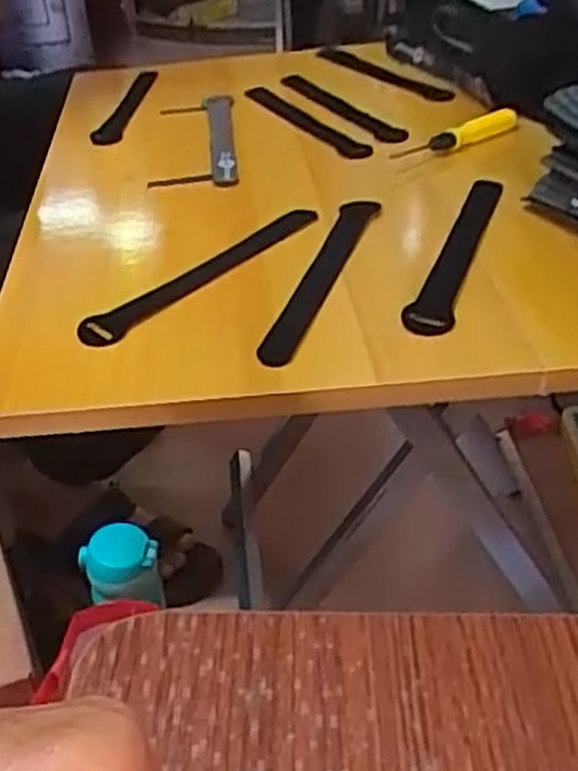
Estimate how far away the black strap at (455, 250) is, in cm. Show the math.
Opposite edges: (501, 184), (417, 335)
Physical span ~ 10.7 cm
Apparent span = sqrt((501 - 417)**2 + (335 - 184)**2) = 173 px
Focal length ~ 850 px
Distance from the camera = focal length * physical span / apparent span = 850 * 10.7 / 173 = 52.6 cm
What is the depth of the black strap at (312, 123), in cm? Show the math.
Opposite edges: (246, 90), (367, 157)
Physical span ~ 12.2 cm
Apparent span = sqrt((367 - 246)**2 + (157 - 90)**2) = 138 px
Distance from the camera = focal length * physical span / apparent span = 850 * 12.2 / 138 = 75.1 cm
